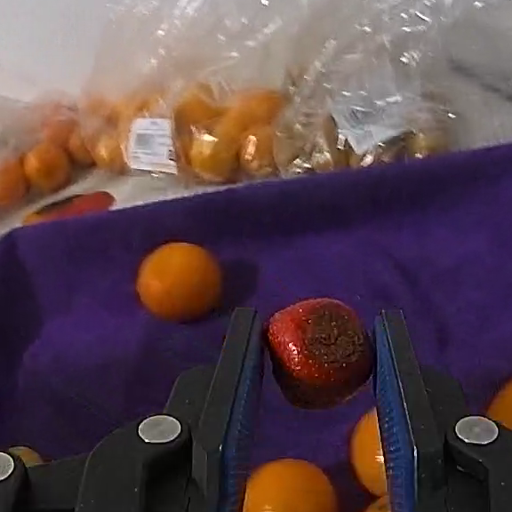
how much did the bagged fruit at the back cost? can't tell from the photo
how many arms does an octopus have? eight
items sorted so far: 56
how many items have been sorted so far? 56 items have been sorted so far.
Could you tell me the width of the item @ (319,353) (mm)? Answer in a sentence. It's about 21mm across.
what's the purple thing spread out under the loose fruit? a purple cloth
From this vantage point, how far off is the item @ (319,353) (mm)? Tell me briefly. 107mm from the camera.
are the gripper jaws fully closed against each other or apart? They're apart, with a red object between them.
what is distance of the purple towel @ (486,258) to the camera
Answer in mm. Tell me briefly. Somewhere near 239mm.
